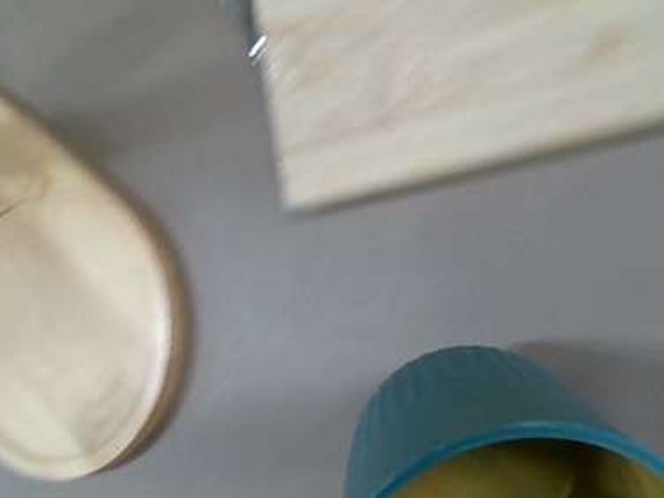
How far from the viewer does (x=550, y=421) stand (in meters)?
0.123

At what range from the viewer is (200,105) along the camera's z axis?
0.300m

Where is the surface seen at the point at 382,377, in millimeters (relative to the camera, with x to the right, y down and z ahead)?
(20, 49, 260)

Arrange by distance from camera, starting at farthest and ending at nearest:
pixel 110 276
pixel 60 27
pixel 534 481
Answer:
pixel 60 27 → pixel 110 276 → pixel 534 481

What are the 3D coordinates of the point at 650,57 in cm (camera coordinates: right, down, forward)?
(9.9, -5.9, 21.0)

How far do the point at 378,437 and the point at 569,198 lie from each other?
124mm

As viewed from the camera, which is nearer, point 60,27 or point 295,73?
point 295,73

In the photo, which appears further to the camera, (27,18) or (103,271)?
(27,18)

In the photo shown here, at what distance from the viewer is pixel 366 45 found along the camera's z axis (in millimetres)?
250

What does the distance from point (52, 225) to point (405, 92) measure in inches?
6.96

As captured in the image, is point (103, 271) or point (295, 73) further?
point (103, 271)

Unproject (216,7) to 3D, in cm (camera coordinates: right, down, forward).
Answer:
(-4.8, -10.0, 30.0)

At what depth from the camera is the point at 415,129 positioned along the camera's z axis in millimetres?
242

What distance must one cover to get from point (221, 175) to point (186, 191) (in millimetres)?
20

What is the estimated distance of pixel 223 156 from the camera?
0.294 meters

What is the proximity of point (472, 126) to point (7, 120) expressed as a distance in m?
0.224

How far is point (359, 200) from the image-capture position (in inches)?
10.32

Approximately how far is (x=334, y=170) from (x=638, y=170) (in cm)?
10.6

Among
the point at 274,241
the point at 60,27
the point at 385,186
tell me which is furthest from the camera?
the point at 60,27

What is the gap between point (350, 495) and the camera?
14.3 centimetres

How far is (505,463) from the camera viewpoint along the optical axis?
0.691 ft

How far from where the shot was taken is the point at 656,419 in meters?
0.216

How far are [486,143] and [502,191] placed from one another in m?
0.020
